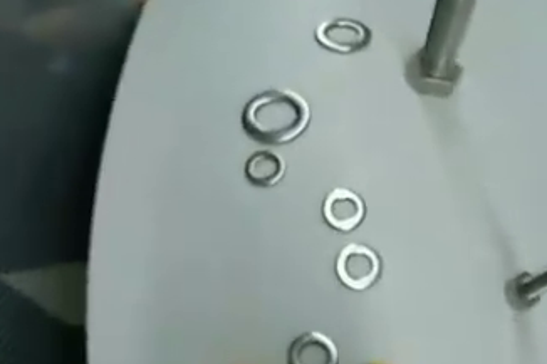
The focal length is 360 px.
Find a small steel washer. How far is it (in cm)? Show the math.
Position in the image: (312, 339)
Edge pixels: (289, 357), (338, 357)
Size in the image = 338 - 289 = 49 px
Physical size: about 1.9 cm
Depth = focal length * physical size / size in the image = 360 * 1.9 / 49 = 14.0 cm
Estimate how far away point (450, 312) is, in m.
0.133
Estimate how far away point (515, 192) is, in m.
0.155
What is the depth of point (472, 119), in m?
0.175
